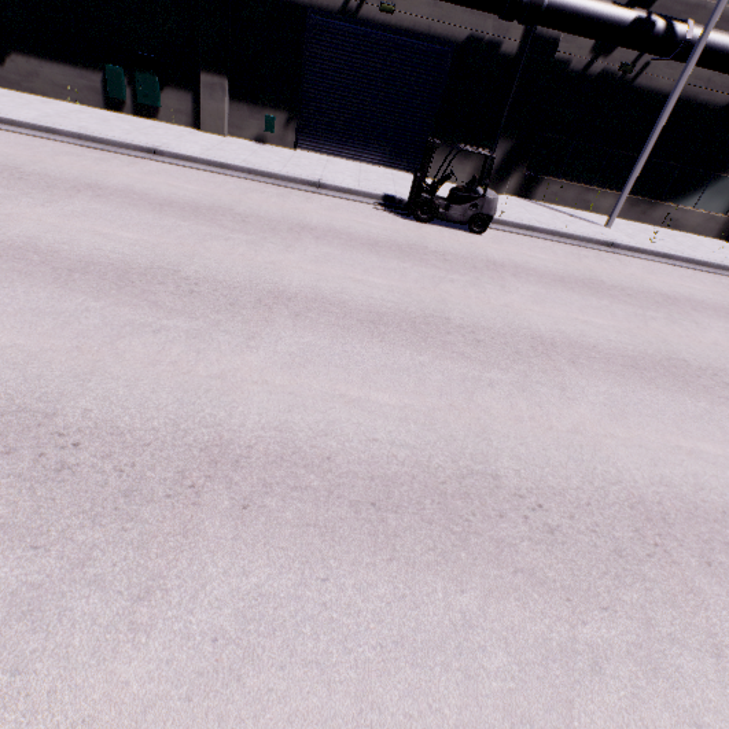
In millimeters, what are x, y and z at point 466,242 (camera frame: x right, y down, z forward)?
(2901, -3506, 12339)

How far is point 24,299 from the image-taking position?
6.25m

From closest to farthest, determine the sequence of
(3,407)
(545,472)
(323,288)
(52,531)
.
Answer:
(52,531), (3,407), (545,472), (323,288)

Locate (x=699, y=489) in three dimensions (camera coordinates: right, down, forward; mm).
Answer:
(4394, 1621, 5818)

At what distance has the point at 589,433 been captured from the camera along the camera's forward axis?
6.33 metres

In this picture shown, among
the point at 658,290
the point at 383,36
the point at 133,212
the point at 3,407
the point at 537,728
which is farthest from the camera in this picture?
the point at 383,36

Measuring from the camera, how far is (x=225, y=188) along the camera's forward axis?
12.0 meters

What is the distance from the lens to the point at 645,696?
367cm

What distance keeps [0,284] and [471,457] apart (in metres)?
7.12

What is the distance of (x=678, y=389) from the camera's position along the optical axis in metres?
7.87

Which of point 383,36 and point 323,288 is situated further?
point 383,36

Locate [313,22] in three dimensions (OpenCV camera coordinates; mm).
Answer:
(-1721, -11666, 14429)

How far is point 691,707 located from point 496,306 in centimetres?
682

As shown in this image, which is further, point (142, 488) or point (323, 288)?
point (323, 288)

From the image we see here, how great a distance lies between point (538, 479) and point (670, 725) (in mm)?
2340

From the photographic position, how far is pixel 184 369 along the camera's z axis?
18.8ft

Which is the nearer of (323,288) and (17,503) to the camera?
(17,503)

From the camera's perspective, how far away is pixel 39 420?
15.3ft

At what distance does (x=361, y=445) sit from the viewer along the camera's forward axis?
5.27 metres

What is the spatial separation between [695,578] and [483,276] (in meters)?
7.26

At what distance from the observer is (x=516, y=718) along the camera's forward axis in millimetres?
3379

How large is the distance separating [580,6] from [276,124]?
34.5ft

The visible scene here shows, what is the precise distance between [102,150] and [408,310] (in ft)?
35.9
